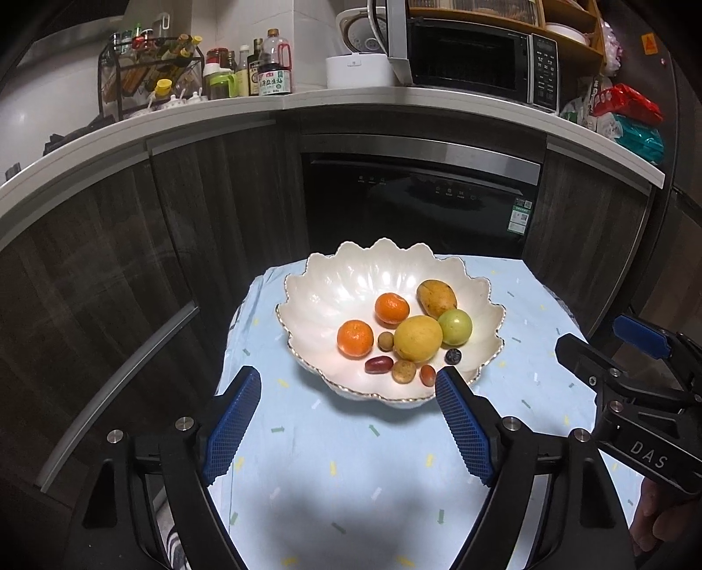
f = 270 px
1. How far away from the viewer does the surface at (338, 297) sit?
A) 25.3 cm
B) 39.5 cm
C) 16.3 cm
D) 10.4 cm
B
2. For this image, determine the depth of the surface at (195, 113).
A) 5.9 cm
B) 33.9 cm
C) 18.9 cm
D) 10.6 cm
B
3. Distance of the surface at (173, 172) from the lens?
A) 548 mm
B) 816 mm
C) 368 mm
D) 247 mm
C
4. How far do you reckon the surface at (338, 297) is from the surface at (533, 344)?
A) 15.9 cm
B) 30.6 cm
B
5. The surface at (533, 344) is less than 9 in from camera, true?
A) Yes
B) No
B
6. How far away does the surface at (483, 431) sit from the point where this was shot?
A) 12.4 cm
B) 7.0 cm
B
